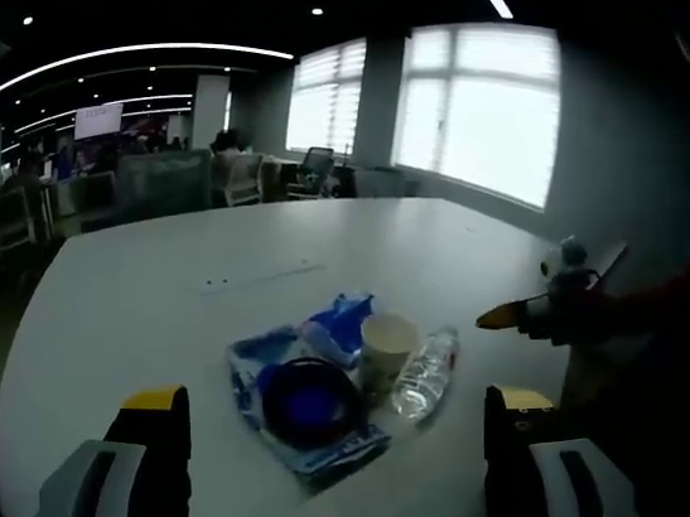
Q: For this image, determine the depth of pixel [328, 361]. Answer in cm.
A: Close to 35.5 cm.
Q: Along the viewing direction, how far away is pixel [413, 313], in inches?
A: Roughly 18.1 in from the viewpoint.
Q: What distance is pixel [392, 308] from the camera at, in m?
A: That's 0.471 m.
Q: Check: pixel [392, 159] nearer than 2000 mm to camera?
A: no
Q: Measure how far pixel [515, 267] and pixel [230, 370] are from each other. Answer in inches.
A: Best guess: 29.9 in.
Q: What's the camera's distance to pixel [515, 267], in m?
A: Roughly 0.676 m from the viewpoint.
